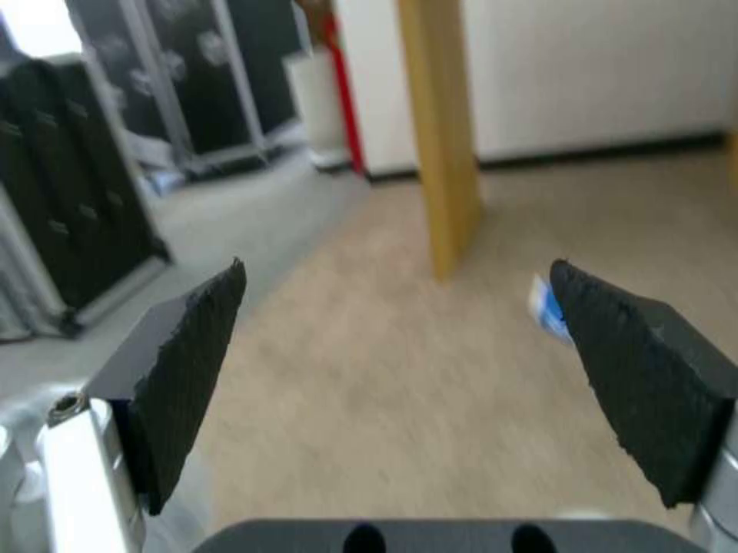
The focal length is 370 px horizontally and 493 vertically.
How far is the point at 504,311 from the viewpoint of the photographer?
0.807m

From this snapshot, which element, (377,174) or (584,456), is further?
(377,174)

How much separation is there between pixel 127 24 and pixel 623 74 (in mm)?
2749

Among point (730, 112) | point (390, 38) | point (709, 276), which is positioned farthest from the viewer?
point (390, 38)

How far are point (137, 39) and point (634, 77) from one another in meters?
2.730

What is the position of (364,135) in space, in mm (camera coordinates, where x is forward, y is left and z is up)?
(1626, 22, 465)

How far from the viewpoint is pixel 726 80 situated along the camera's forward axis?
3.363 feet

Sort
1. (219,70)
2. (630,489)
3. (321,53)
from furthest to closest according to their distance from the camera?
(219,70) > (321,53) > (630,489)

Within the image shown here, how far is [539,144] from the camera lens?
1.313 m

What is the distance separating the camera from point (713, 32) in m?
1.006

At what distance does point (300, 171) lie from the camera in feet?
7.599

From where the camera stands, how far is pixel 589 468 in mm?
515

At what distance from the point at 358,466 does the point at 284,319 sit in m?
0.506

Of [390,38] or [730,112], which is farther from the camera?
[390,38]

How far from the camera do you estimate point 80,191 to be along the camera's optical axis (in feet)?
4.607

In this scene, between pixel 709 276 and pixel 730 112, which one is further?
pixel 730 112

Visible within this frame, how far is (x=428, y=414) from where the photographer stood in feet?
2.192

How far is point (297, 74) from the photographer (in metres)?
1.845

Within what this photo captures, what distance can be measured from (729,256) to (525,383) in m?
0.475

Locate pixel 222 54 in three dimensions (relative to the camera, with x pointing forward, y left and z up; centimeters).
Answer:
(226.3, 91.3, 103.1)

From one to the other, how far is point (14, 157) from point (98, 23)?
1608 millimetres

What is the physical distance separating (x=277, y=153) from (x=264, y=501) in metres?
2.482

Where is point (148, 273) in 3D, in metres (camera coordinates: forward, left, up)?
(1.630, 0.988, 0.007)
